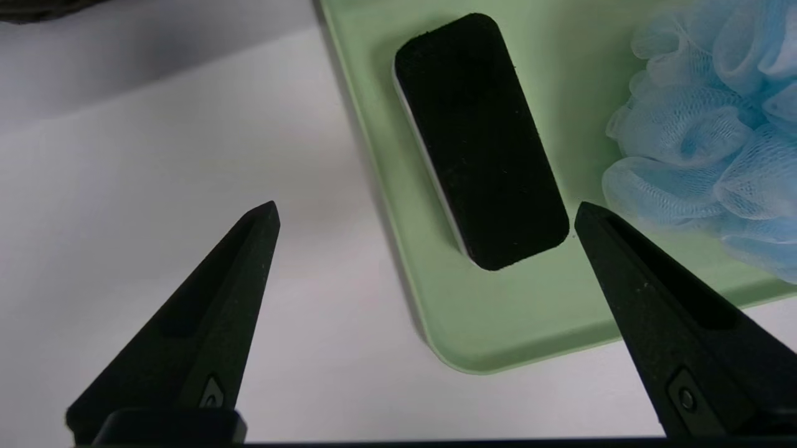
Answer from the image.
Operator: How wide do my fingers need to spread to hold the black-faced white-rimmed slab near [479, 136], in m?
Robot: Approximately 0.056 m.
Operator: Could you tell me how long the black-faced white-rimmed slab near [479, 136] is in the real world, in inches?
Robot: Approximately 4.9 in.
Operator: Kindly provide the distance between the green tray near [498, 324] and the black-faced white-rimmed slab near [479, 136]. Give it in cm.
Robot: Approximately 11.9 cm.
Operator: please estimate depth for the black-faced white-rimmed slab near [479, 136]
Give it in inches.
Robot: Approximately 7.9 in.
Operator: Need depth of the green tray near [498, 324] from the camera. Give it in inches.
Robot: Approximately 9.8 in.
